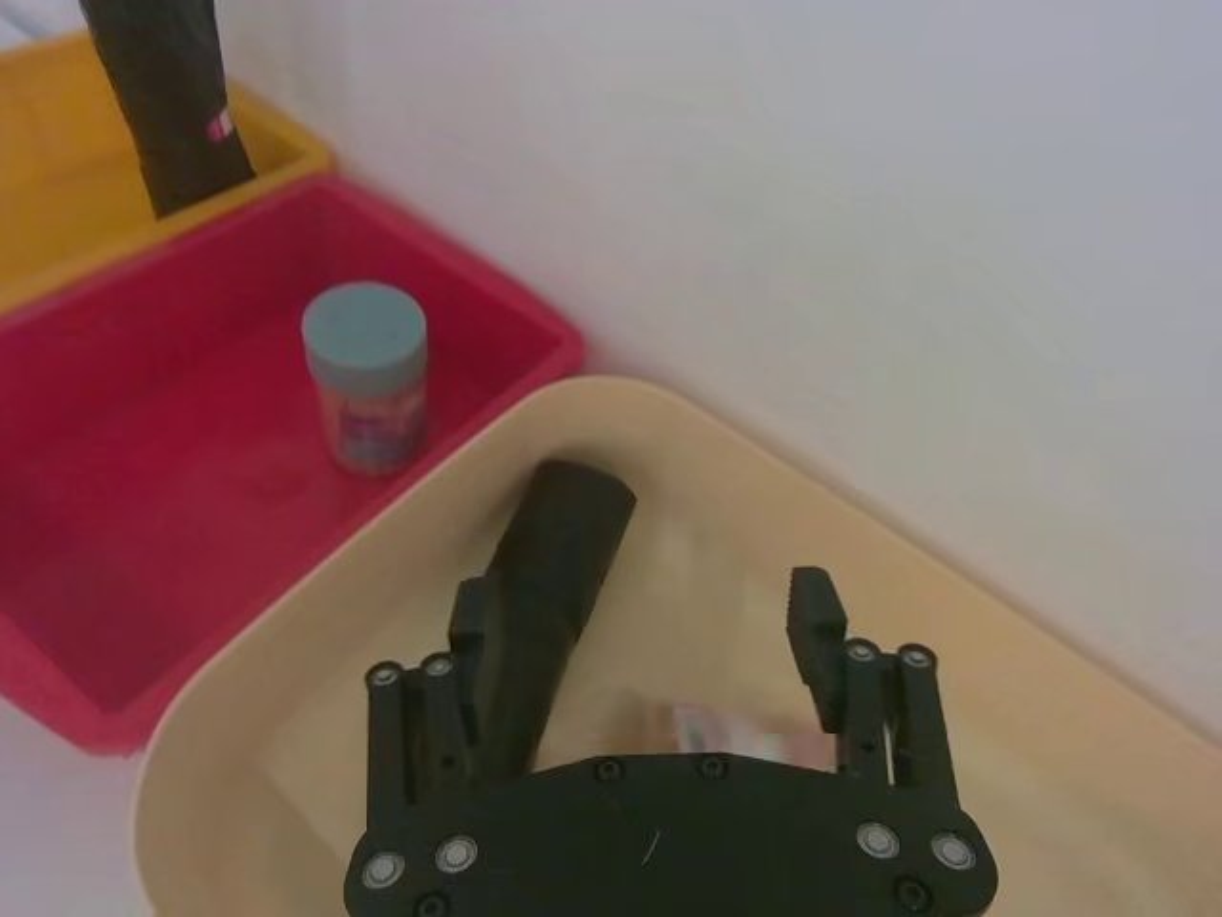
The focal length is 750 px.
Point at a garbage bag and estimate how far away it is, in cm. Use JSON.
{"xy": [161, 86], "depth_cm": 31.9}
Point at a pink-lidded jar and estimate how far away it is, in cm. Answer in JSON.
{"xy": [716, 732], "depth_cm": 29.8}
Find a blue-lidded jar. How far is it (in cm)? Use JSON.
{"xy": [373, 373], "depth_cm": 29.5}
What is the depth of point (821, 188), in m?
0.253
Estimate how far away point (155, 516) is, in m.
0.324
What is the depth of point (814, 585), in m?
0.168
